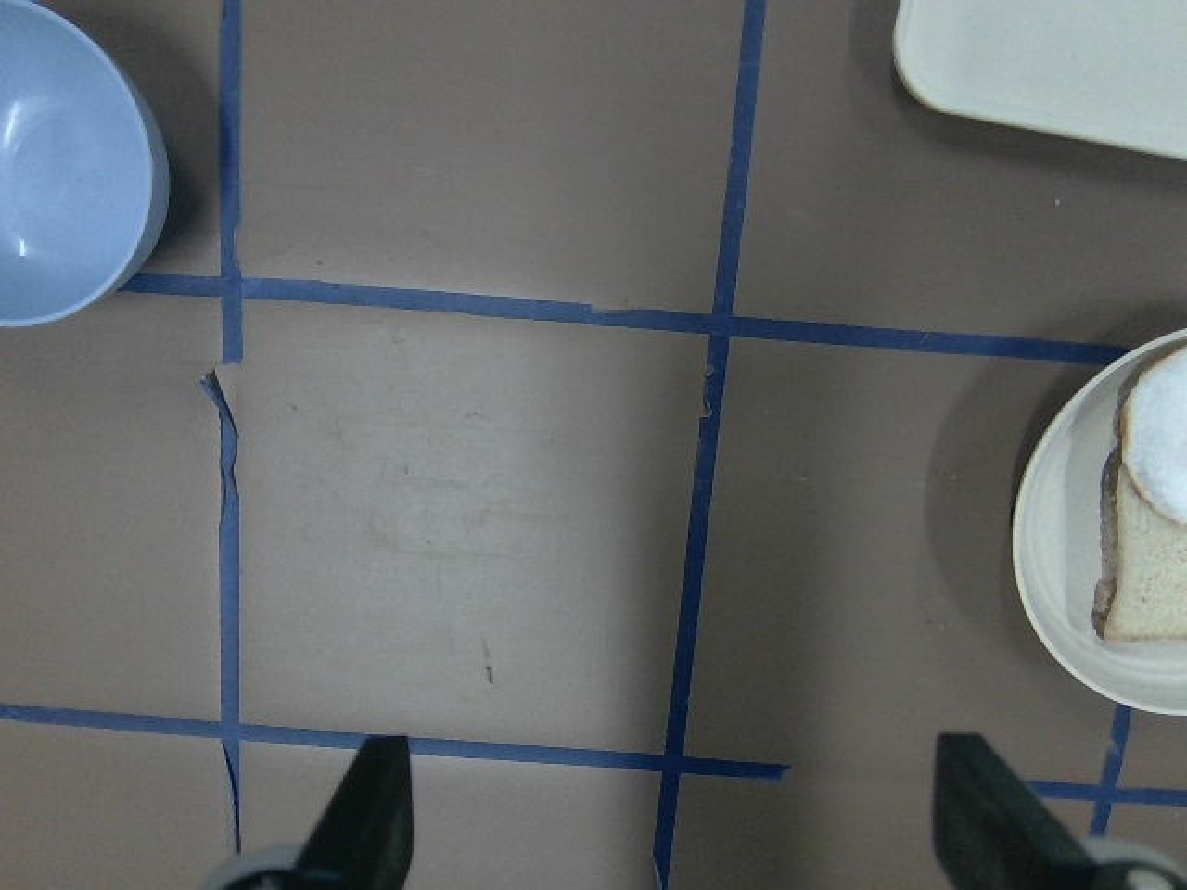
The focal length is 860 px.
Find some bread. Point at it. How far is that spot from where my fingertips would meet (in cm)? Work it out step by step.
Where the fingertips would meet: pixel (665, 756), depth: about 16.0 cm
Bread: pixel (1143, 483), depth: about 41.5 cm
Ahead = object depth - fingertip depth = 41.5 - 16.0 = 25.5 cm
Right of the fingertips: about 25.1 cm
Down from the fingertips: about -4.1 cm
Distance = sqrt(ahead^2 + right^2 + down^2) = sqrt(25.5^2 + 25.1^2 + (-4.1)^2) = 36.0 cm
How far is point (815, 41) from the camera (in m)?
0.398
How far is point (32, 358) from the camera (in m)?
0.426
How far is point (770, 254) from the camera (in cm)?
41.6
